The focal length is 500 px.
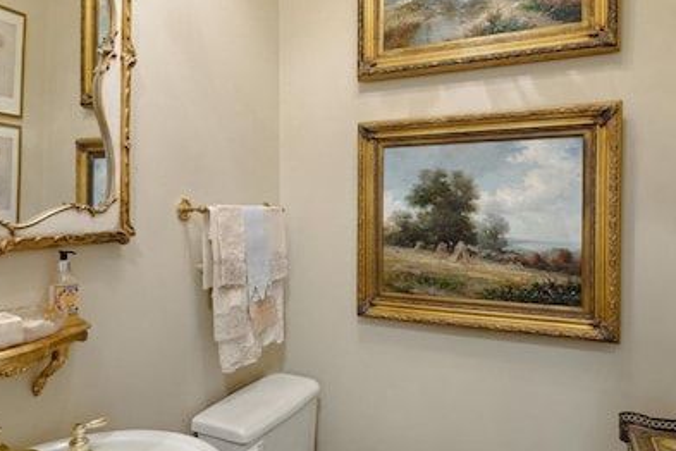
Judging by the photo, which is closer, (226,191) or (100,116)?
(100,116)

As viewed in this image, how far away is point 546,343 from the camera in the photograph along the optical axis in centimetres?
164

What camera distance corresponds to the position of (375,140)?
5.95ft

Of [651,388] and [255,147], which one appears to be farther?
[255,147]

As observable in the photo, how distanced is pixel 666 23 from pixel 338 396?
160 centimetres

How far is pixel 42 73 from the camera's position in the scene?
3.46 ft

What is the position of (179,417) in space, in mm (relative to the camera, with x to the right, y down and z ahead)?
(-484, 580, 1482)

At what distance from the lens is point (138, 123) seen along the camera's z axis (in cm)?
130

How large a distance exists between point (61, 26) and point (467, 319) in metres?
1.46

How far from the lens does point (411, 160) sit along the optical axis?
5.85ft

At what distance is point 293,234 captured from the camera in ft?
6.45

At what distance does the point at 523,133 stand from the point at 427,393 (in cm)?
93

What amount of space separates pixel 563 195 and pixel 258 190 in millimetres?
1011

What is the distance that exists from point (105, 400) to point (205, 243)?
1.66 ft

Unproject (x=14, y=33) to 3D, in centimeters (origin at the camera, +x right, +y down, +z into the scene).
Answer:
(-70, -41, 100)

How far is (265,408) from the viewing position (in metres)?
1.58

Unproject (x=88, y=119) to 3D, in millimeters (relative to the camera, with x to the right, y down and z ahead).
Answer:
(-610, -258, 1151)

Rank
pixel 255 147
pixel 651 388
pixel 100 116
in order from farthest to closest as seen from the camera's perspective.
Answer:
pixel 255 147 > pixel 651 388 > pixel 100 116

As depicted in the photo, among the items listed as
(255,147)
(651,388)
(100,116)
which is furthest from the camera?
(255,147)

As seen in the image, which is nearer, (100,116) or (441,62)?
(100,116)

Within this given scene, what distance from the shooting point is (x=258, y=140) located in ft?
6.00

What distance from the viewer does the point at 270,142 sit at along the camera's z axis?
1906mm

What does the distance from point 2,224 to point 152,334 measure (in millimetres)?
540
